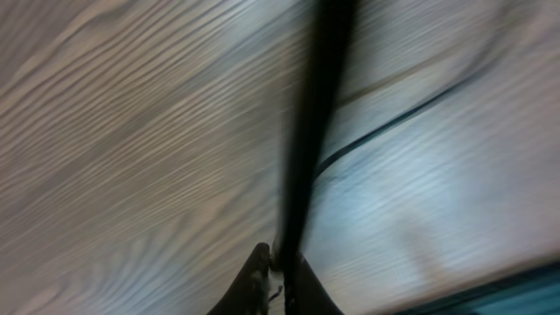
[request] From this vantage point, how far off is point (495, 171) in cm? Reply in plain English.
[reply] The camera sees point (495, 171) at a depth of 22.2 cm.
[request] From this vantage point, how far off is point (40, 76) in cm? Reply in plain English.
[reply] The camera sees point (40, 76) at a depth of 21.2 cm.
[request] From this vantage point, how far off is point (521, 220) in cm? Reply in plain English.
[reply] The camera sees point (521, 220) at a depth of 23.9 cm.
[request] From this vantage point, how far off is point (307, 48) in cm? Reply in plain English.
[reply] The camera sees point (307, 48) at a depth of 19.3 cm.
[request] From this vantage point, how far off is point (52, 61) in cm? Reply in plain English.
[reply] The camera sees point (52, 61) at a depth of 20.6 cm.
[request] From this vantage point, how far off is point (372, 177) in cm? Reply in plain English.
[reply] The camera sees point (372, 177) at a depth of 23.1 cm.
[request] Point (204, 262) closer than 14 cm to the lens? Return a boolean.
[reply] False
